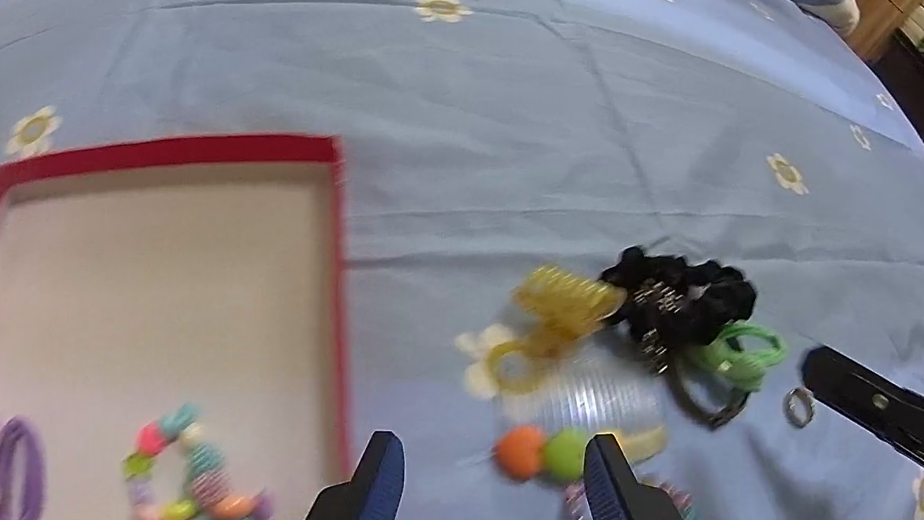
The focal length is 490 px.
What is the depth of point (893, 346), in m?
0.312
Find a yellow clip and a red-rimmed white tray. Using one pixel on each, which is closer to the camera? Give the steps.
Yellow clip: pixel (570, 304), depth ≈ 20.6 cm
Red-rimmed white tray: pixel (125, 283), depth ≈ 17.5 cm
Compare the depths: 17.5 < 20.6
Closer to the camera: red-rimmed white tray
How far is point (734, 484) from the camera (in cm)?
21.3
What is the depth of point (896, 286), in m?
0.358
